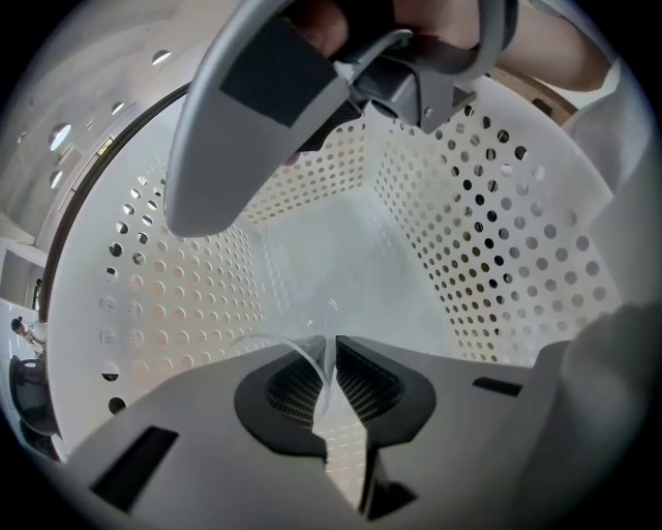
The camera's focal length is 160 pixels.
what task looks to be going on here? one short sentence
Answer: A clear, thin-edged item is being put into or taken out of a white perforated basket.
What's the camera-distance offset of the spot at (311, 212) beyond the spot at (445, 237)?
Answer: 0.119 m
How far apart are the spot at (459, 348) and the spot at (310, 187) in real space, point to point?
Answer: 0.328 m
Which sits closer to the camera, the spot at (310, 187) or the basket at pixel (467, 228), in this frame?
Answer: the basket at pixel (467, 228)
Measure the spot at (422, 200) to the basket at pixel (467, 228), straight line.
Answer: 0.062 m
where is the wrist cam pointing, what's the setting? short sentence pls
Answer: It's looking down into a white plastic bin with rows of round holes in its sides.
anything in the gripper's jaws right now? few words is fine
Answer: a clear, see-through item with a curved edge
